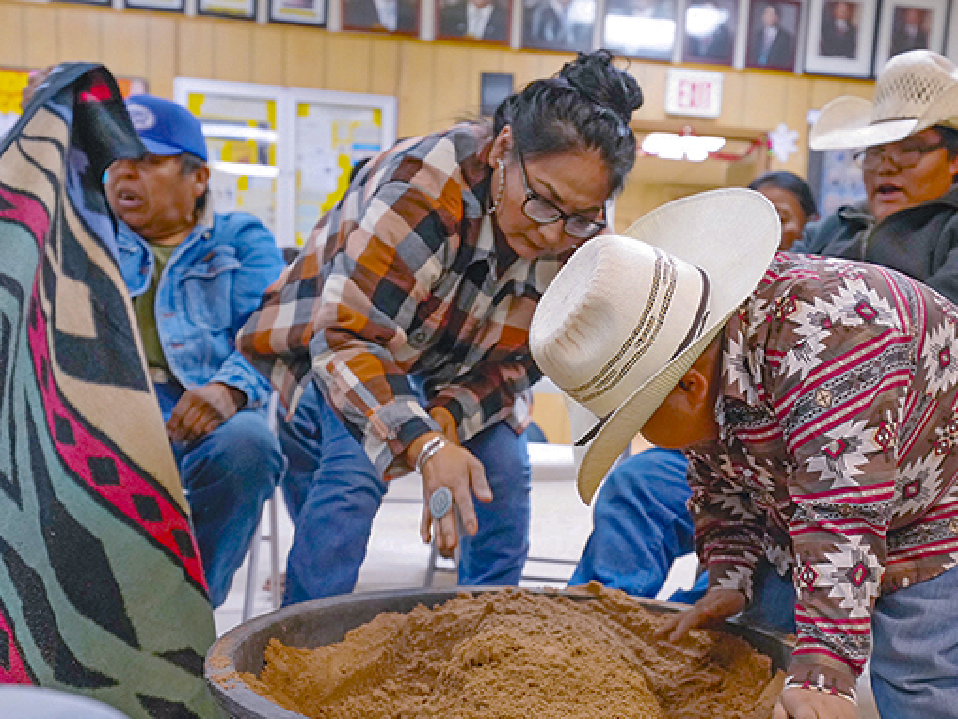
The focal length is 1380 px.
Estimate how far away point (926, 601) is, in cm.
165.2
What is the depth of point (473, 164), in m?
2.036
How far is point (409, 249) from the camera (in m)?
2.008
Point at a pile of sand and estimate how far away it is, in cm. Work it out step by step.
Pixel: (529, 680)
Edge pixels: (243, 676), (774, 691)
Size in the image = √((774 − 243)² + (691 − 676)²) = 531 px
Actual size ≈ 63.4 cm
Depth = focal length × actual size / size in the image = 1380 × 63.4 / 531 = 164.8 cm
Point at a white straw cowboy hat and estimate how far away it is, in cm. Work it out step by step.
Pixel: (648, 309)
Edge pixels: (576, 490), (746, 189)
Size in the image = √((746 − 576)² + (490 − 189)²) = 346 px
Actual size ≈ 37.5 cm
Depth = focal length × actual size / size in the image = 1380 × 37.5 / 346 = 149.6 cm
